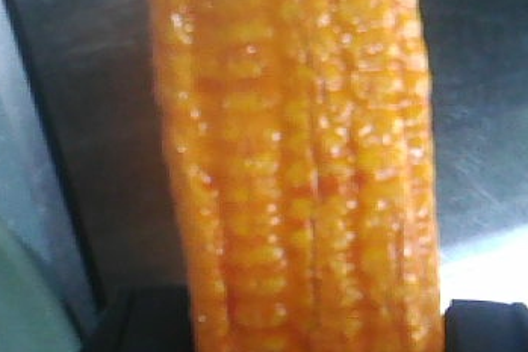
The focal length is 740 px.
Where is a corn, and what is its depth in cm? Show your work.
Location: (294, 76)
Edge pixels: (177, 215), (433, 197)
Size in pixels = √((433 - 177)² + (215 - 197)²) = 257 px
Actual size ≈ 3.2 cm
Depth = focal length · actual size / size in pixels = 740 · 3.2 / 257 = 9.2 cm
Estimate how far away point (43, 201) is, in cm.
14.6
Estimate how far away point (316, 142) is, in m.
0.088
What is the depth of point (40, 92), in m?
0.139
